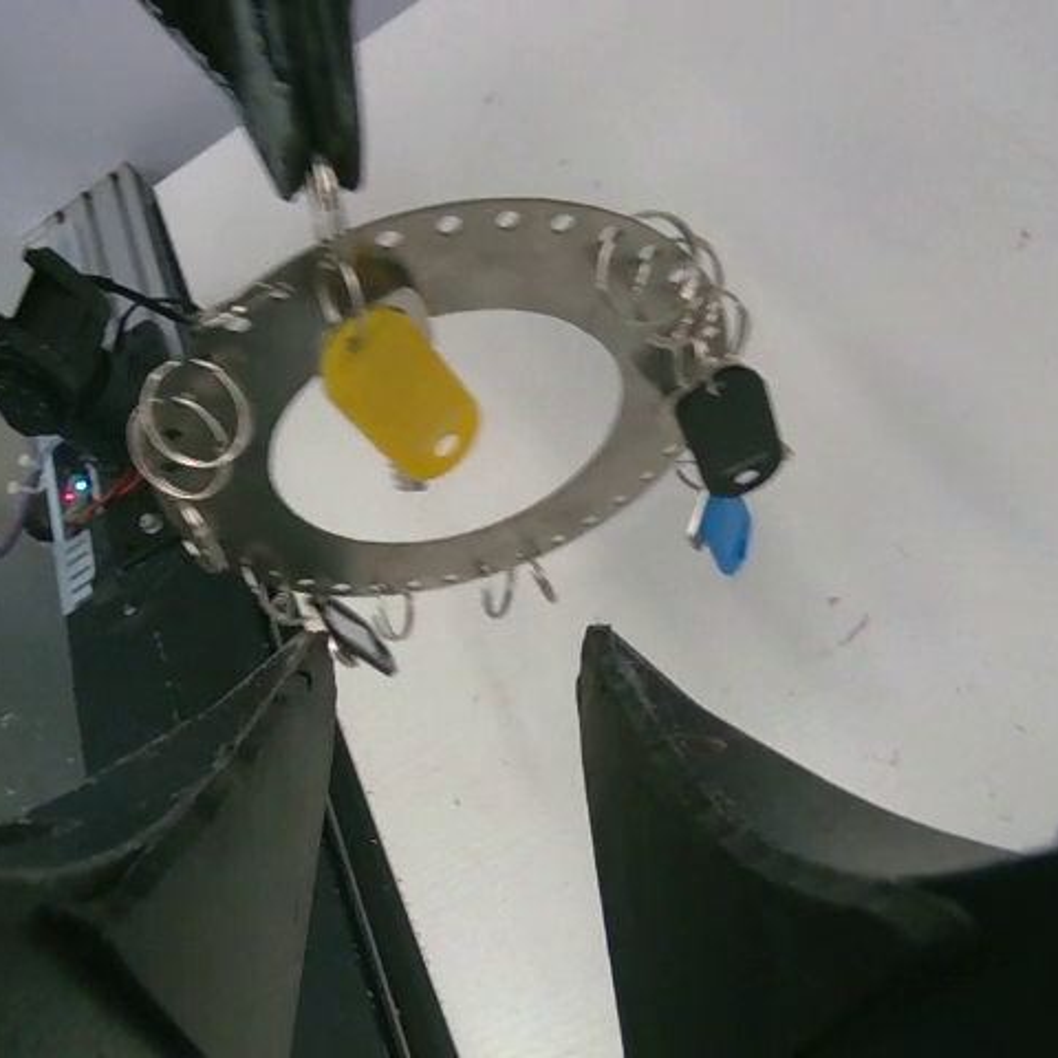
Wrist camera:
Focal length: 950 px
**Quick check: is the yellow key at 402,395 narrow enough for fingers that open to 0.01 meters?
A) Yes
B) No**
B)

**From the camera's view, to reach the yellow key at 402,395, which way must the small dark key at 726,413 travel horizontally?
A) right
B) left**
B)

